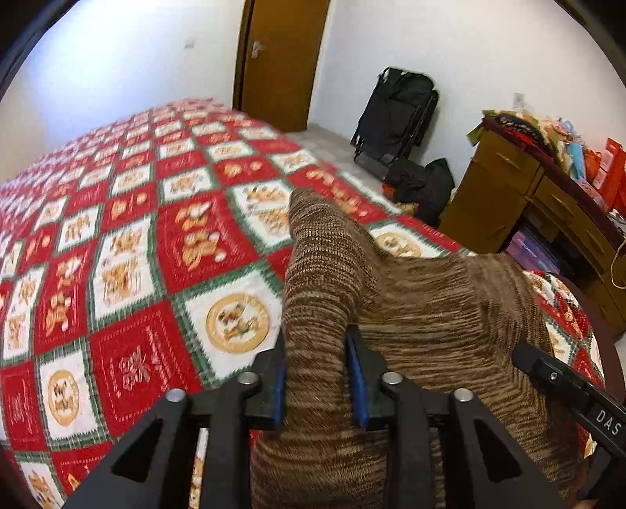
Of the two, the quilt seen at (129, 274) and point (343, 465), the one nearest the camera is point (343, 465).
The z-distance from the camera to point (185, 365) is 5.8 inches.
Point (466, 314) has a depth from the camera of 5.2 inches.
